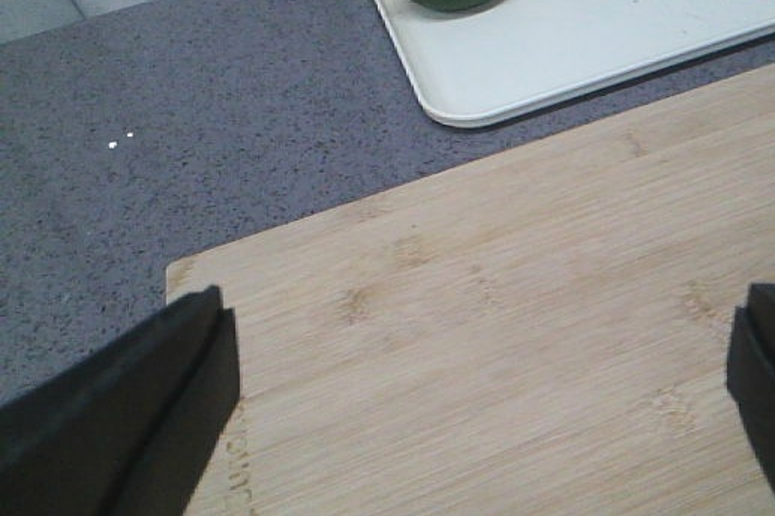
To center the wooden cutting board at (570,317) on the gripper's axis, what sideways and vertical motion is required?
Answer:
To center the wooden cutting board at (570,317) on the tool axis, the gripper moves 4 centimeters right and 9 centimeters down.
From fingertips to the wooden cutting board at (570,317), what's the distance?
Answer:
The separation between the fingertips and the wooden cutting board at (570,317) measures 19 centimeters.
